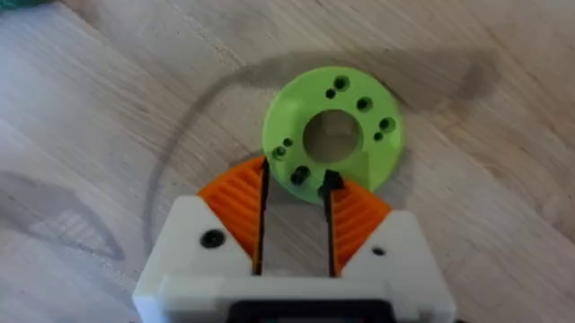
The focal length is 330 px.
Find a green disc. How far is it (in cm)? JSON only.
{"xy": [377, 152], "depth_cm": 20.5}
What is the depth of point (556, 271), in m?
0.239
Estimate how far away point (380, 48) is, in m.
0.211
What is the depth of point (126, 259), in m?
0.247
